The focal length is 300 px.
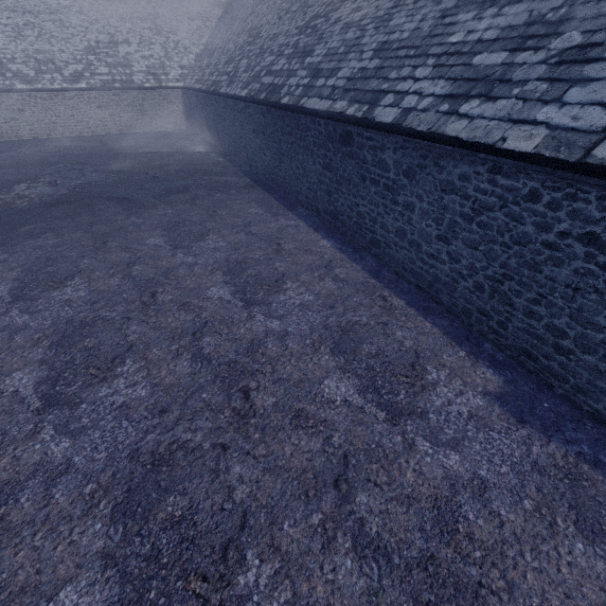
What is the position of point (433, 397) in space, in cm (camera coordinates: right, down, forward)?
(182, 132, 424)

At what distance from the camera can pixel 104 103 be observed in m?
22.2

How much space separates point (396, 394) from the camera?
14.0ft

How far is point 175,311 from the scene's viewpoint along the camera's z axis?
19.0 feet

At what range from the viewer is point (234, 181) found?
12.8m

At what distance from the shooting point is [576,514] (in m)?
3.11

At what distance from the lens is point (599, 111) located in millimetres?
3330

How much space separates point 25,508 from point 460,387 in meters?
5.40

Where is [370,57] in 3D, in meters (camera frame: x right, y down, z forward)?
(1.55, -5.64, 6.96)

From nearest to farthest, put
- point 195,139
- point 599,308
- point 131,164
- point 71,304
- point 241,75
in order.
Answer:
point 599,308
point 71,304
point 241,75
point 131,164
point 195,139

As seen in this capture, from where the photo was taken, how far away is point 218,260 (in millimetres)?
7363

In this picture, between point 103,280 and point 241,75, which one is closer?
point 103,280

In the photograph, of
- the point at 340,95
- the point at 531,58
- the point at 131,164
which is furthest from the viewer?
the point at 131,164

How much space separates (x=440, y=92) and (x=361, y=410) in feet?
17.3

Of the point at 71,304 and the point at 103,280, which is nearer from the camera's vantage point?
the point at 71,304

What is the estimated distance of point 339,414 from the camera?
4.04m

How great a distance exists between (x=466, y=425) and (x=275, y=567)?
108 inches

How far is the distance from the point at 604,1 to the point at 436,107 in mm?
2072

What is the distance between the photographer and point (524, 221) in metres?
4.08

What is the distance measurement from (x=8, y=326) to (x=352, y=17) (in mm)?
11158

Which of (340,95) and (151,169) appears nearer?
(340,95)

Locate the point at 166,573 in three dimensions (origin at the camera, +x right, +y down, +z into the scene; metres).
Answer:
(-1.25, 2.46, 2.76)

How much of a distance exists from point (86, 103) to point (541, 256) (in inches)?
1152
